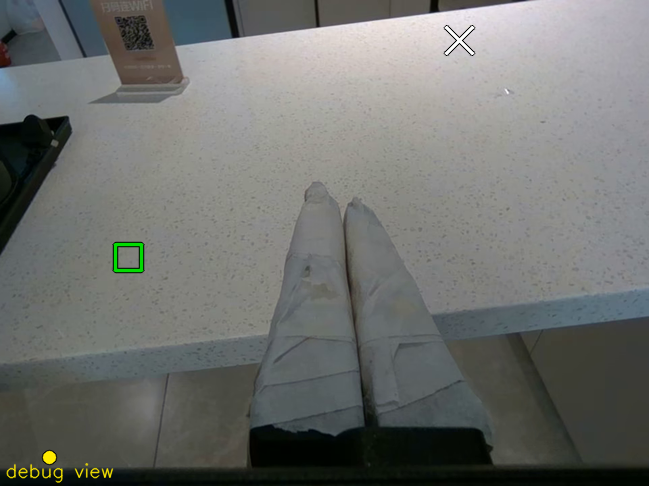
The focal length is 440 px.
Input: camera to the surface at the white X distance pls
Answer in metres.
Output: approx. 0.643 m
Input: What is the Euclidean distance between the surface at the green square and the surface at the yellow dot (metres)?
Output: approx. 1.038 m
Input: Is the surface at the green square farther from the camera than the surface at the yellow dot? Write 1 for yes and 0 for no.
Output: 0
